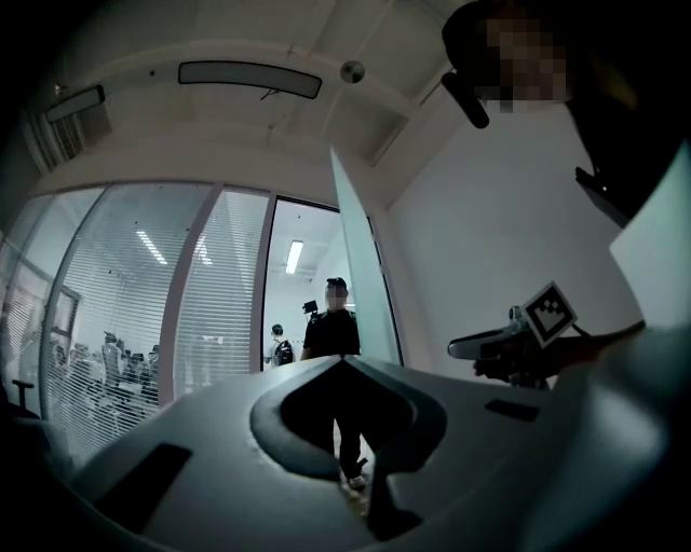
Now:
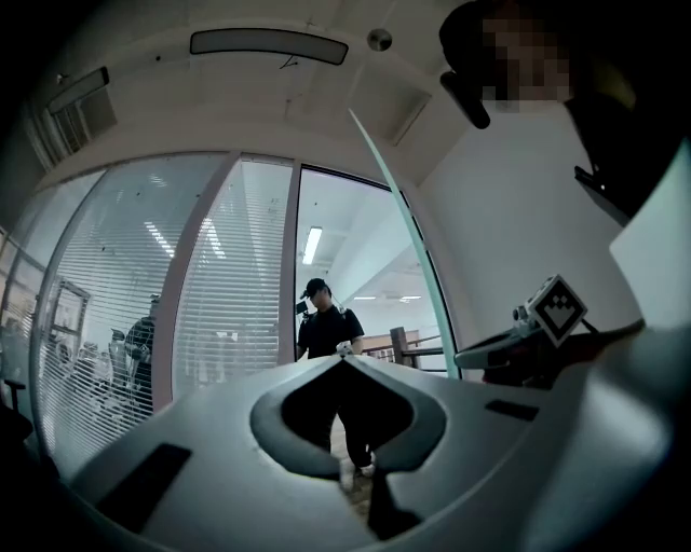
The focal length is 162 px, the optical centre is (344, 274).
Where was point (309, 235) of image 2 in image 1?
[291, 248]
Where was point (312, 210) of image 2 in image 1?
[296, 223]
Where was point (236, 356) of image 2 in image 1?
[222, 359]
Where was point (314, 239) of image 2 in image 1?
[296, 251]
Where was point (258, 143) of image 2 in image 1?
[240, 174]
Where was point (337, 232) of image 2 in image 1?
[319, 243]
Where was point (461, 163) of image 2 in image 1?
[424, 191]
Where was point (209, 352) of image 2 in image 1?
[196, 355]
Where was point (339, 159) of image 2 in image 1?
[312, 188]
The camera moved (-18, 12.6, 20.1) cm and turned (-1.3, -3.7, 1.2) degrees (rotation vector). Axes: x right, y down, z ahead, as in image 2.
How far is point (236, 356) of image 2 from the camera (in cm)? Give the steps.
Same point in image 1: (222, 359)
Lens distortion: too large to triangulate
Depth ≈ 46.1 cm
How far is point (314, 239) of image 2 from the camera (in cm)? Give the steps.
Same point in image 1: (296, 251)
Lens distortion: small
Corrected for the turn = (296, 251) rotated by (1.3, 3.7, -1.2) degrees = (307, 249)
Parallax in y = 249 − 239 = 10 px
Pixels from centre = 249 − 274 = -25 px
Depth = (focal length × move down − pixels from centre × move ahead) / parallax = (162 × 12.6 − (-25) × 20.1) / 10 = (2041.2 − (-502.5)) / 10 = 2543.7 / 10 = 254.4 cm
